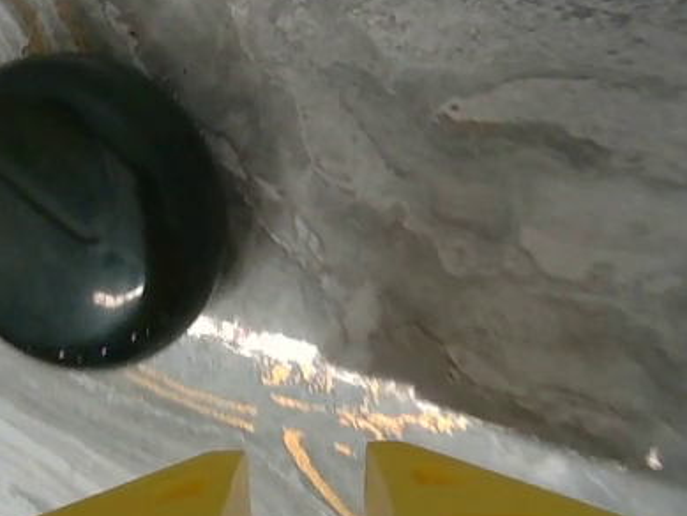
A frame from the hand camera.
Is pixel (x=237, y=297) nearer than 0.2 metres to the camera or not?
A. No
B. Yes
B
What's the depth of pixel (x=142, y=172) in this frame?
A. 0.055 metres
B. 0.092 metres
B
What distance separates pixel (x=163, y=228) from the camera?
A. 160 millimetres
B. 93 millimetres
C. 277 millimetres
B
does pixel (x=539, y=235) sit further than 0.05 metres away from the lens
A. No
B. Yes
B
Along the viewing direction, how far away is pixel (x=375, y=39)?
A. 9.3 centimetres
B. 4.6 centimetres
A
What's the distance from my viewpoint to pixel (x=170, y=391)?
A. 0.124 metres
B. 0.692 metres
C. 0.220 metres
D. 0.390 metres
A
